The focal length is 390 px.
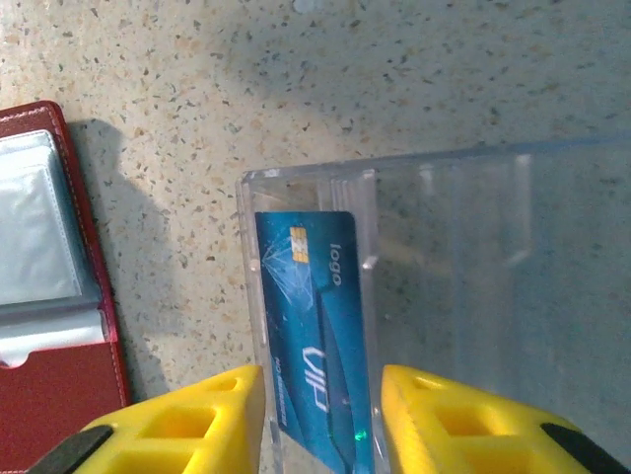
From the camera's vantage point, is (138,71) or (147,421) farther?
(138,71)

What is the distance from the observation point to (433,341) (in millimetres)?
148

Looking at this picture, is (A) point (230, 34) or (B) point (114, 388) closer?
(A) point (230, 34)

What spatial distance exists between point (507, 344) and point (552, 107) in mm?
86

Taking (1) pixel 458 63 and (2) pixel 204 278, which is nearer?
(1) pixel 458 63

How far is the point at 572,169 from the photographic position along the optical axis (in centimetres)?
13.2

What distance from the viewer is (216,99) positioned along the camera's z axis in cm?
14.6

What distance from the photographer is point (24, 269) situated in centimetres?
15.5

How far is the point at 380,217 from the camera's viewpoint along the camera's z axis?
0.471 feet

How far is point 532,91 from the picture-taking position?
0.426 ft

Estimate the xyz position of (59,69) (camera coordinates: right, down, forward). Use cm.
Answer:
(-10.3, -6.9, 15.3)

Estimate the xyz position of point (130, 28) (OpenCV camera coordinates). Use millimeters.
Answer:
(-71, -82, 147)

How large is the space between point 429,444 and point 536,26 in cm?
13.5

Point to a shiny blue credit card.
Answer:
(308, 327)

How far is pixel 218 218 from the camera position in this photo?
153 millimetres

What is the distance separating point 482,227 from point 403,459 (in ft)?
0.30

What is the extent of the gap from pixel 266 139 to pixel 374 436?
106 millimetres

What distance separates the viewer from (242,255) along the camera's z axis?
0.15 meters
